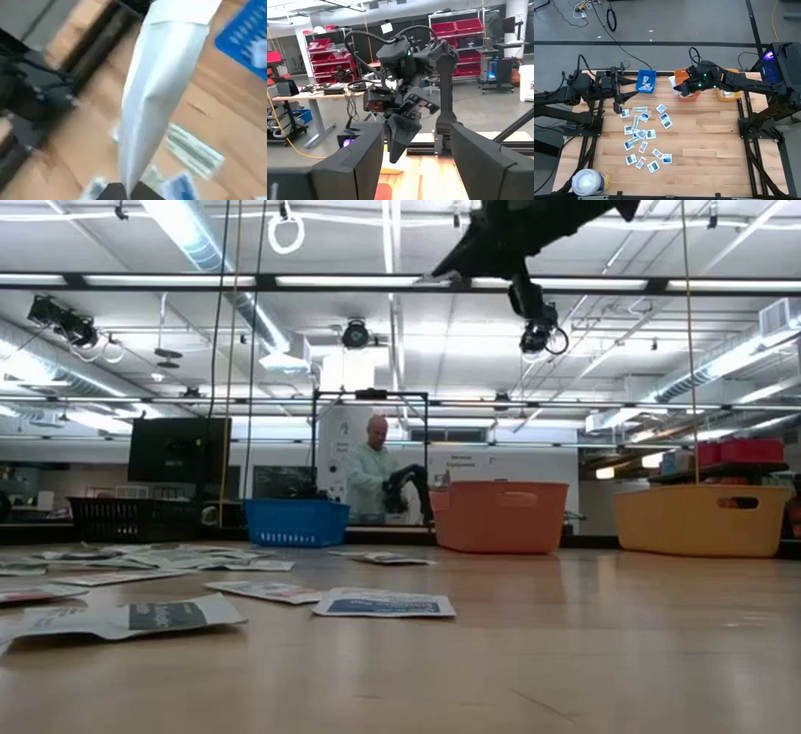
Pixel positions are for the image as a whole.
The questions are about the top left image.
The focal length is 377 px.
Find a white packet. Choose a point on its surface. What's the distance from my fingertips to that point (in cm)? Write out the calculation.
Where the fingertips would meet: at (127, 197), depth ≈ 10.9 cm
White packet: at (128, 174), depth ≈ 10.1 cm
Ahead = object depth - fingertip depth = 10.1 - 10.9 = -0.8 cm
Right of the fingertips ≈ -0.1 cm
Down from the fingertips ≈ -0.7 cm
Distance = sqrt(ahead^2 + right^2 + down^2) = sqrt((-0.8)^2 + (-0.1)^2 + (-0.7)^2) = 1.1 cm
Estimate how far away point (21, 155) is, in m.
0.640
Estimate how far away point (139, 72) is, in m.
0.106
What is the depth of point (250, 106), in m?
0.409
